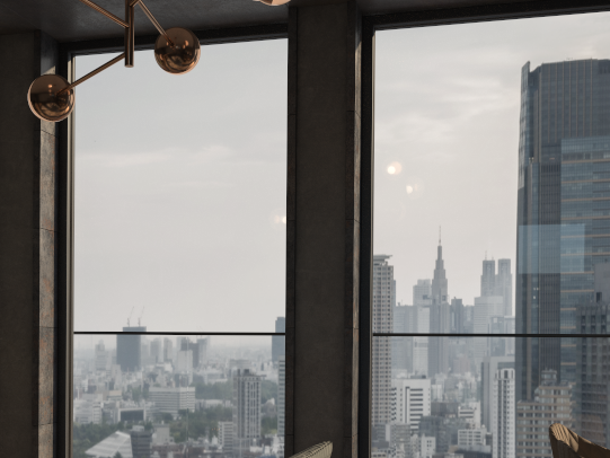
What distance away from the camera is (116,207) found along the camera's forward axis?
620 centimetres

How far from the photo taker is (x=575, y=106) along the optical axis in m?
5.72

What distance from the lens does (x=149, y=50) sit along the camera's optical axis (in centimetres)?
627

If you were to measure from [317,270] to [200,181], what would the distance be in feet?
3.29

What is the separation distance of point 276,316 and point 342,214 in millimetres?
753

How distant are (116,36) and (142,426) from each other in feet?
7.96

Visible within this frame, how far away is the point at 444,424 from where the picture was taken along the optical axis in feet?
18.6

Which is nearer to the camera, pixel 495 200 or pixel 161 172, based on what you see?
pixel 495 200

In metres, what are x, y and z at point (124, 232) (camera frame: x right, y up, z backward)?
(-1.12, -0.02, -6.18)

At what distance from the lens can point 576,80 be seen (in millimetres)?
5737

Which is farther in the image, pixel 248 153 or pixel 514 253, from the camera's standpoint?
pixel 248 153

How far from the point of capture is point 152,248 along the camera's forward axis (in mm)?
6126

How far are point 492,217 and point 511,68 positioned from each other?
32.6 inches

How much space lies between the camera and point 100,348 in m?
6.13

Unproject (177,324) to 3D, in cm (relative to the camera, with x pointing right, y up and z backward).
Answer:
(-78, -58, -604)

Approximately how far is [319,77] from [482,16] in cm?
96

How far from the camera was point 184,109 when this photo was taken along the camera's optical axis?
20.3ft

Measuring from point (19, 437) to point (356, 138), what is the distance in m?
2.69

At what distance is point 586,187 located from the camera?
18.6 ft

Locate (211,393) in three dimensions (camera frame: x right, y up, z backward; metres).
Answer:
(-0.56, -0.99, -5.95)
